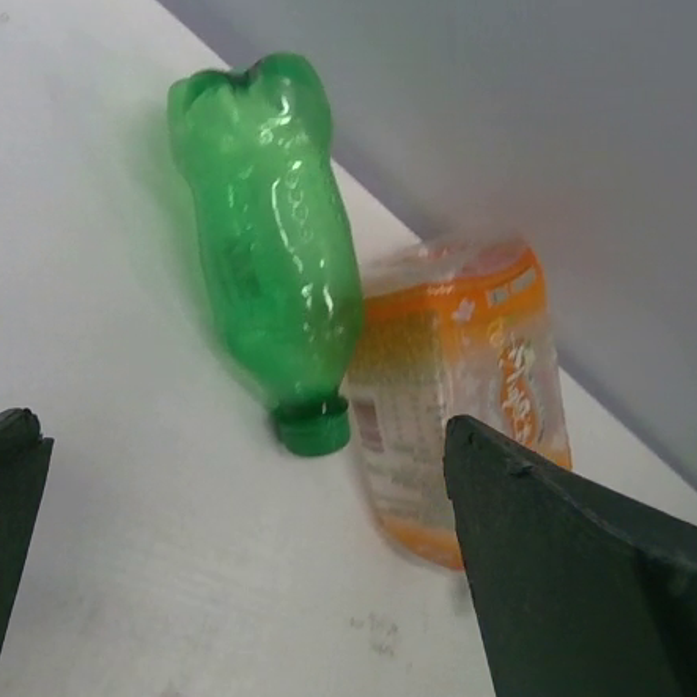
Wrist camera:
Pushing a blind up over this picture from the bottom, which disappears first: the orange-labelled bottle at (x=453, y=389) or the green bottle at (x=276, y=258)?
the orange-labelled bottle
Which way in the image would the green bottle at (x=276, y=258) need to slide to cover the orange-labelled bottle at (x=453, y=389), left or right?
right
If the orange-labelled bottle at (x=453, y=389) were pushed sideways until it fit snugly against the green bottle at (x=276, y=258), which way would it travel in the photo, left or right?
left
